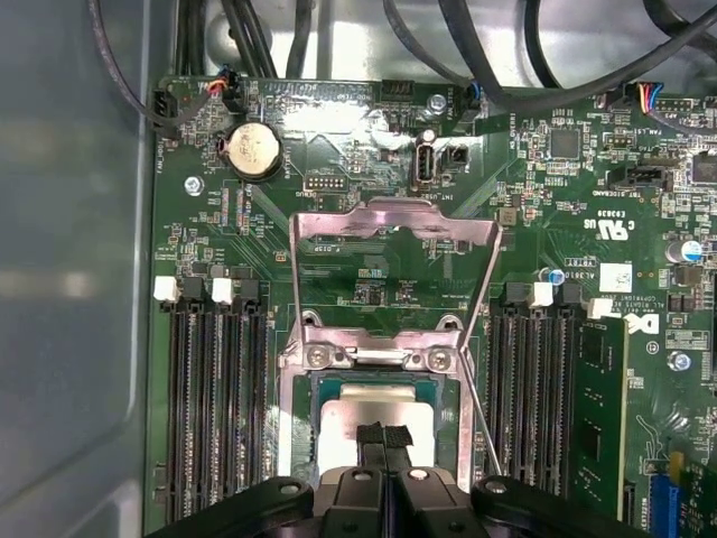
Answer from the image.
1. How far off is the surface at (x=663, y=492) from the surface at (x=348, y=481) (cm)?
approx 14.2cm
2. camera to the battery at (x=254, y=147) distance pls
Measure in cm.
I'd say 17.1cm.
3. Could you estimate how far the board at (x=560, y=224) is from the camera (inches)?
Its depth is about 7.0in.
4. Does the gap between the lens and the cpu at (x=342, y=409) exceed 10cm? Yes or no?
Yes.
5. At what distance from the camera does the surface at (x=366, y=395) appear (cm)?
That's 17.0cm.
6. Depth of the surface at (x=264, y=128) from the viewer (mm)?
Its depth is about 171mm.
